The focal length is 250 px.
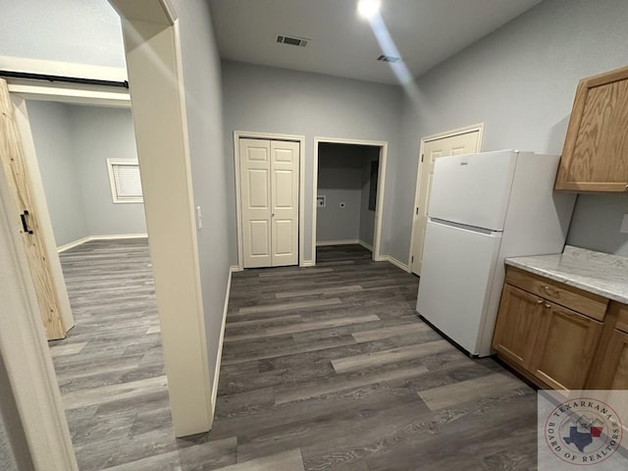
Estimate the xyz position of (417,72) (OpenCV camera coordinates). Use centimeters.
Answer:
(149, -235, 355)

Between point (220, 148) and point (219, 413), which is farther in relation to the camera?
point (220, 148)

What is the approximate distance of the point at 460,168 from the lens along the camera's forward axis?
7.04ft

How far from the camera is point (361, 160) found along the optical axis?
214 inches

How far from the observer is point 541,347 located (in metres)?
1.75

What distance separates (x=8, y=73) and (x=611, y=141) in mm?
4274

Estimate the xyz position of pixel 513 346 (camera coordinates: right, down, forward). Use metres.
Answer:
(1.57, 0.88, 1.94)

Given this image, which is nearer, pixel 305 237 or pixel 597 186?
pixel 597 186

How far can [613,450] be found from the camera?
1403mm

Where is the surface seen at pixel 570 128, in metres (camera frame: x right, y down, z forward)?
(1.86, -0.78, 1.79)

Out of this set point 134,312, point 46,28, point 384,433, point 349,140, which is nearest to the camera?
point 384,433

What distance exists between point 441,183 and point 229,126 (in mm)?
2887

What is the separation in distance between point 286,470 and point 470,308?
180cm

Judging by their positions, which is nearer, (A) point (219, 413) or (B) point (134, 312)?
(A) point (219, 413)

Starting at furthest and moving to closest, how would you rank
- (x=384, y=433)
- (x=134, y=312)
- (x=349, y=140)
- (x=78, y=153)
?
1. (x=78, y=153)
2. (x=349, y=140)
3. (x=134, y=312)
4. (x=384, y=433)

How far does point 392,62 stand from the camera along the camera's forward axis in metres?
3.27

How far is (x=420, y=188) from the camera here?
371 centimetres

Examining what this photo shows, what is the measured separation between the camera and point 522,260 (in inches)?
75.4

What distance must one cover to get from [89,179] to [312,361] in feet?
20.7

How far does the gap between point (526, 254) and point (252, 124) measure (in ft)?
11.6

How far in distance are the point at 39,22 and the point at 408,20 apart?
313 centimetres

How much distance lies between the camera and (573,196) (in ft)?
6.48

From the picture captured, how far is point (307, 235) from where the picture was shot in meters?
4.18
